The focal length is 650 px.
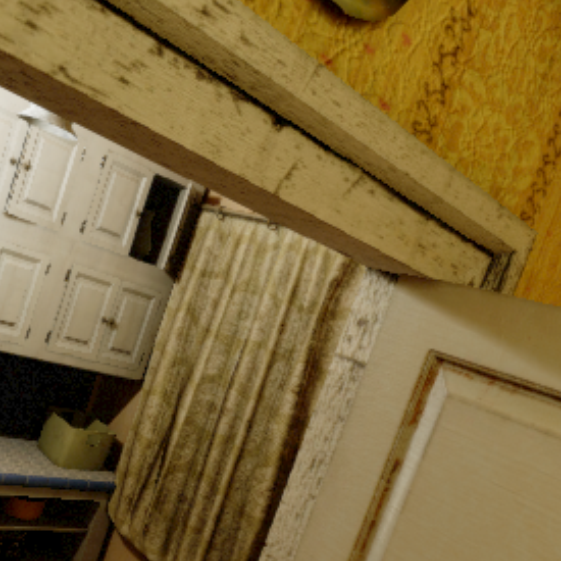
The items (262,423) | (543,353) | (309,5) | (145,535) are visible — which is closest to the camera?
(309,5)

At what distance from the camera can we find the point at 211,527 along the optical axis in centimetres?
272

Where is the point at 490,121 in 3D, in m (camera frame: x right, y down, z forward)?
(0.44, -0.32, 1.47)

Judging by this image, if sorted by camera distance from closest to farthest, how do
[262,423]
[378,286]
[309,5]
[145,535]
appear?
[309,5], [378,286], [262,423], [145,535]

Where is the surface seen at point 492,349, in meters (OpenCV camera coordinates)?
(0.40, 0.14, 1.27)

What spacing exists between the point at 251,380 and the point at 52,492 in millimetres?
1221

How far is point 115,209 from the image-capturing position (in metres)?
3.26

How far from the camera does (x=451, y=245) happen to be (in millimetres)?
1412

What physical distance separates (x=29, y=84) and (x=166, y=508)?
245cm

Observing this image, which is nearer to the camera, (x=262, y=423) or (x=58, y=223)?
(x=262, y=423)

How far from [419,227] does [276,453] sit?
1466mm

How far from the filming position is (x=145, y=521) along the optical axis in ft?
9.72

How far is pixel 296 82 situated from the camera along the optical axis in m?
1.01

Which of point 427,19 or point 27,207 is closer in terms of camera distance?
point 427,19

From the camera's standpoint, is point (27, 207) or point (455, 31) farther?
point (27, 207)

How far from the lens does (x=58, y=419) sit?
3398mm

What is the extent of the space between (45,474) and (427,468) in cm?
242

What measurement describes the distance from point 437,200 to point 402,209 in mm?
70

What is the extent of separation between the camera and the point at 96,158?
3168 mm

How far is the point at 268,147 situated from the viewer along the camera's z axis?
1.05 meters

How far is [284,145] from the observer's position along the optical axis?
1073 millimetres

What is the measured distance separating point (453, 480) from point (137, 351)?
8.20ft

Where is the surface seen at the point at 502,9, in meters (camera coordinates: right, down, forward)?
(0.43, -0.52, 1.42)
